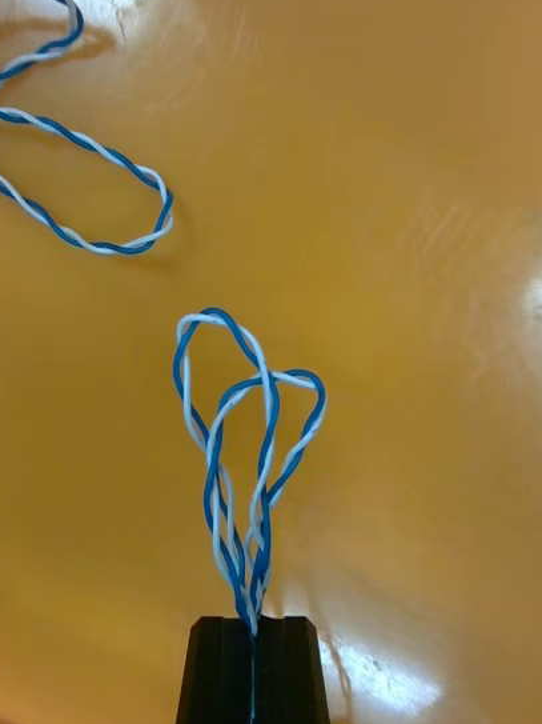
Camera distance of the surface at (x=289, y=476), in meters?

0.123 meters

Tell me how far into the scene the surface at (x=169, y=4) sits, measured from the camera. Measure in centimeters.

9.6 centimeters

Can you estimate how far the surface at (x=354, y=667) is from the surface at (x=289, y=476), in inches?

2.4 inches

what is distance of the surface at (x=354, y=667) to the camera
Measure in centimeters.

14.0 centimeters

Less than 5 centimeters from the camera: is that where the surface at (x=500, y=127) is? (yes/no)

no

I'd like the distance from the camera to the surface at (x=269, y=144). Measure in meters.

0.102 meters

